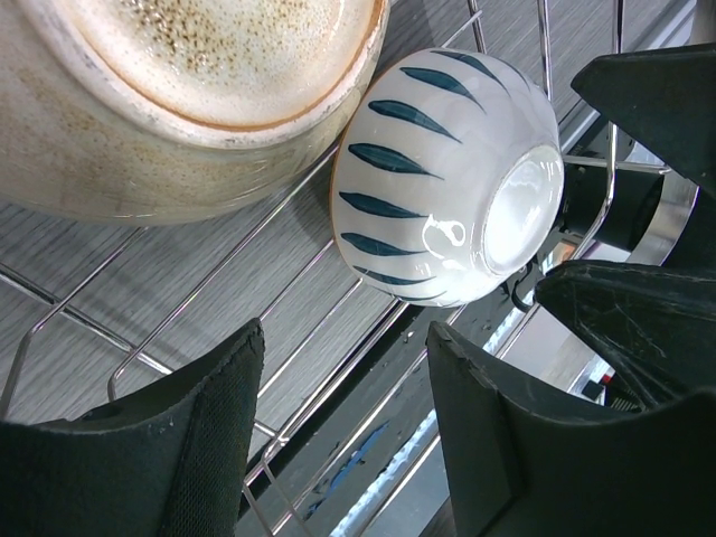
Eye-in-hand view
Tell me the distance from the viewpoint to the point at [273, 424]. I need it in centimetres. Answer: around 24.8 centimetres
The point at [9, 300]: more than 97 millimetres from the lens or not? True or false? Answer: true
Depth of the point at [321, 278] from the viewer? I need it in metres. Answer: around 0.226 metres
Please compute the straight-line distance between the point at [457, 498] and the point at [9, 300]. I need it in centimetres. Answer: around 14.6 centimetres
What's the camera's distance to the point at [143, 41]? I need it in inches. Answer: around 2.3 inches
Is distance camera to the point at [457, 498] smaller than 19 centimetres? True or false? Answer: true
